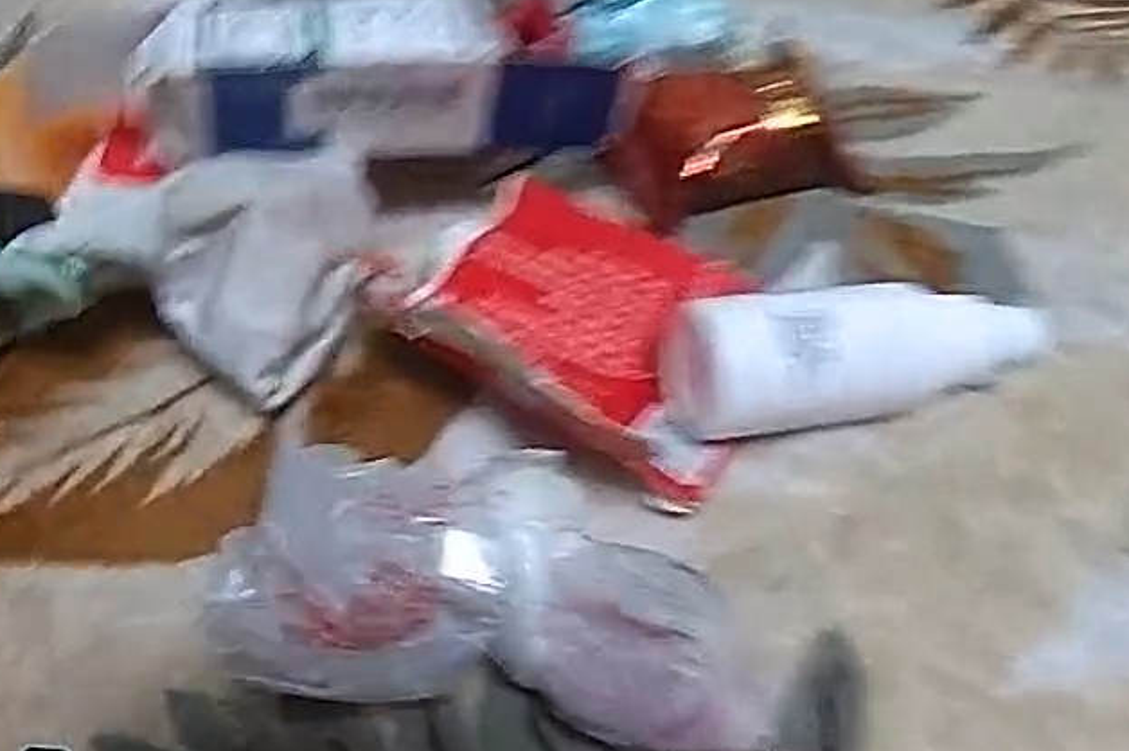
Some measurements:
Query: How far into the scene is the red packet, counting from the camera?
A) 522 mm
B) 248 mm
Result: B) 248 mm
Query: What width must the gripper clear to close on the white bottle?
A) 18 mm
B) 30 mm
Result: B) 30 mm
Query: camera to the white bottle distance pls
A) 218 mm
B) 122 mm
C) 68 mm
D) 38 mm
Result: A) 218 mm
